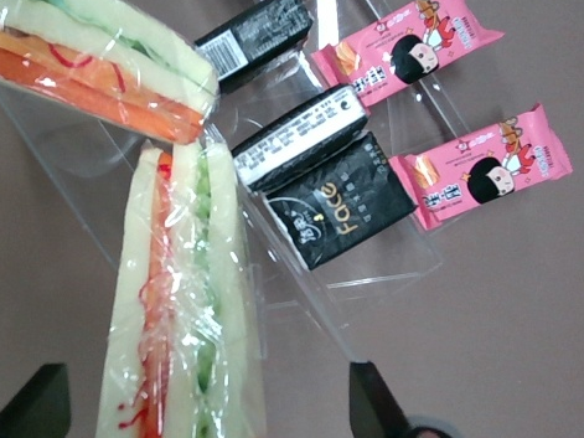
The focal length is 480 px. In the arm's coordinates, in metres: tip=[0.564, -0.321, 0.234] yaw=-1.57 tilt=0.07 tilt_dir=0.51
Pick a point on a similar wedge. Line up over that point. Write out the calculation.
Similar wedge: pixel (29, 22)
Where the gripper would land: (216, 355)
Error right in the picture ≈ -0.066 m
Error up in the picture ≈ 0.118 m
Picture right, in the arm's axes = (cos(yaw), sin(yaw)) = (cos(-1.57), sin(-1.57)) = (0.001, -1.000)
Picture up, in the arm's axes = (-sin(yaw), cos(yaw)) = (1.000, 0.001)
Move = error right × picture right + error up × picture up = -0.066 × (0.001, -1.000) + 0.118 × (1.000, 0.001) = (0.118, 0.066) m
Target = tip + move = (0.564, -0.321) + (0.118, 0.066) = (0.682, -0.255) m
Length of the move = √(0.118² + 0.066²) = 0.135 m
Lined up to begin with (within 0.02 m)? 0.135 ≥ 0.02, so no
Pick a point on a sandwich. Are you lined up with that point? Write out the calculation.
Sandwich: pixel (179, 328)
Where the gripper would land: (216, 355)
Error right in the picture ≈ -0.013 m
Error up in the picture ≈ 0.008 m
Picture right, in the arm's axes = (cos(yaw), sin(yaw)) = (cos(-1.57), sin(-1.57)) = (0.001, -1.000)
Picture up, in the arm's axes = (-sin(yaw), cos(yaw)) = (1.000, 0.001)
Move = error right × picture right + error up × picture up = -0.013 × (0.001, -1.000) + 0.008 × (1.000, 0.001) = (0.008, 0.013) m
Target = tip + move = (0.564, -0.321) + (0.008, 0.013) = (0.572, -0.308) m
Length of the move = √(0.008² + 0.013²) = 0.015 m
Lined up (within 0.02 m)? 0.015 < 0.02, so yes
